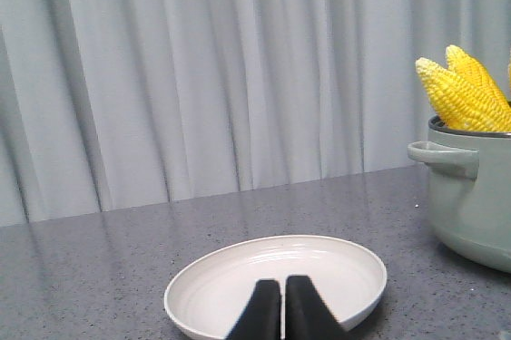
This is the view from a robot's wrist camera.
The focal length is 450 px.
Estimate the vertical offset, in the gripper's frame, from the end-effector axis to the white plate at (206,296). 17.4 centimetres down.
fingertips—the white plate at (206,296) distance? ~31.8 centimetres.
